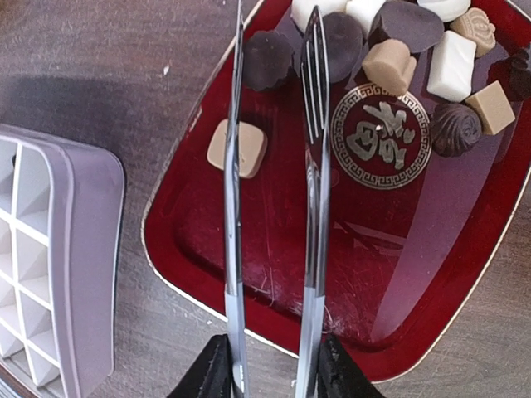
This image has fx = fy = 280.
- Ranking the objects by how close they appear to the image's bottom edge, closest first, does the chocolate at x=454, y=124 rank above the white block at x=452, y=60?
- yes
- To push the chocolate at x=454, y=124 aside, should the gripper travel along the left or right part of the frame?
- right
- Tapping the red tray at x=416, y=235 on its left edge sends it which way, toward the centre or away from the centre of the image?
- away from the centre
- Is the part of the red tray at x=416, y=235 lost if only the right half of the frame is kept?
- no
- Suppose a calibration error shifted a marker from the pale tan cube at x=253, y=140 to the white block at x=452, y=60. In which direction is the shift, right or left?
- right
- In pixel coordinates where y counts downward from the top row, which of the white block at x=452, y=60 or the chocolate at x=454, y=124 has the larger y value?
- the chocolate
